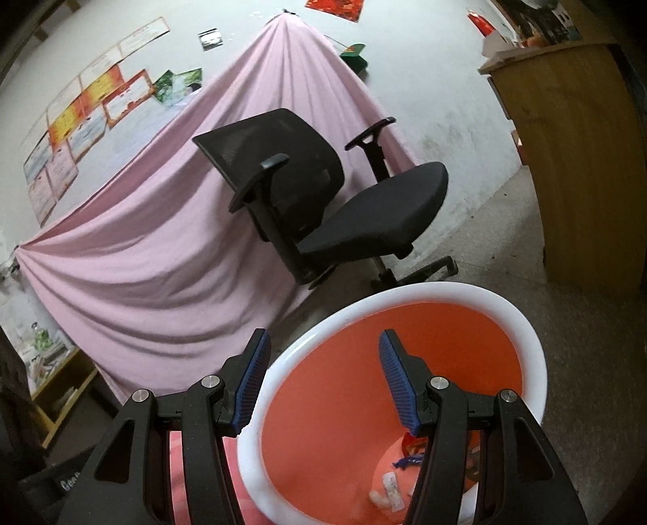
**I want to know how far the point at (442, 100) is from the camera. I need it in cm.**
109.7 cm

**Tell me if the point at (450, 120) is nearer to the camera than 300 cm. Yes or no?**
yes

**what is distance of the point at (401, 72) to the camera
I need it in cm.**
100.0 cm

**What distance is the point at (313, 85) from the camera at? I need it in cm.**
87.0 cm

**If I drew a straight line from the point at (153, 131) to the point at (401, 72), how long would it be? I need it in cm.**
128.7 cm

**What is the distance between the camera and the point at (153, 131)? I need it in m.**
0.764 m

